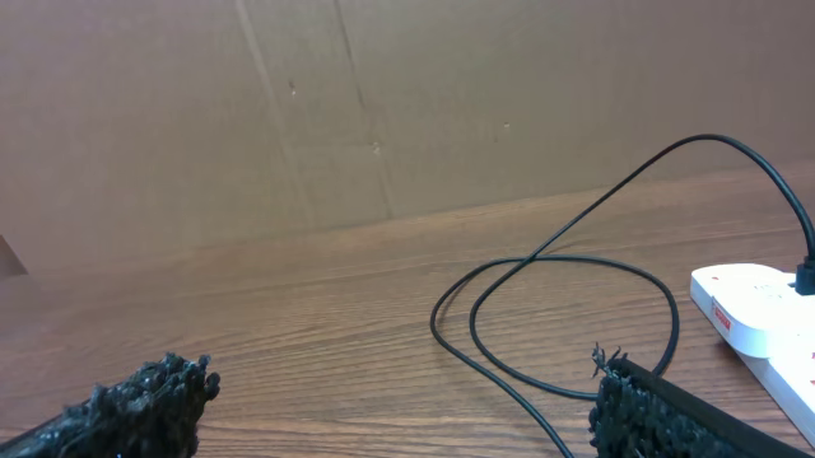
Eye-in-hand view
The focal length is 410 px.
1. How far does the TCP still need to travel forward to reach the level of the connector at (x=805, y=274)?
The connector at (x=805, y=274) is 0.144 m ahead.
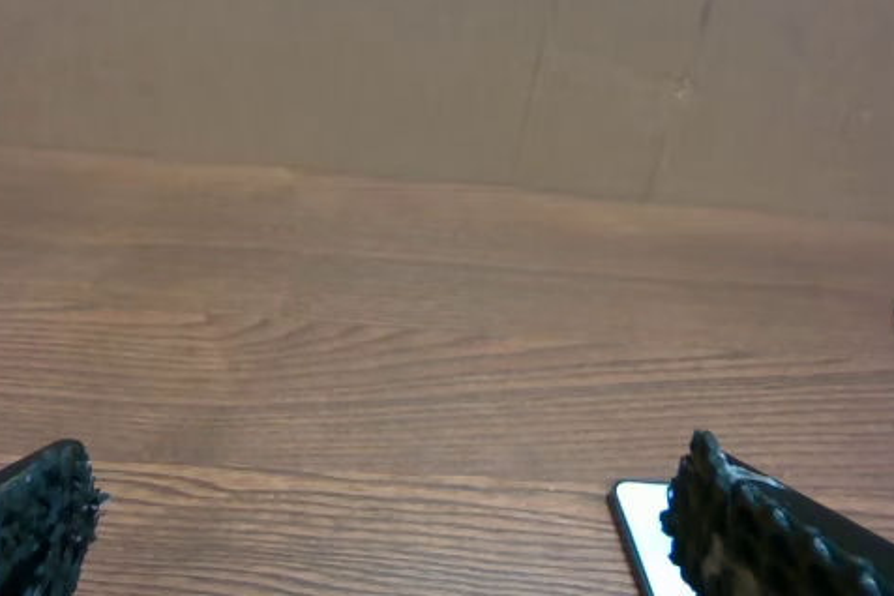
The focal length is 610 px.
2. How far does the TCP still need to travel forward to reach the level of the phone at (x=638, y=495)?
The phone at (x=638, y=495) is 0.147 m ahead.
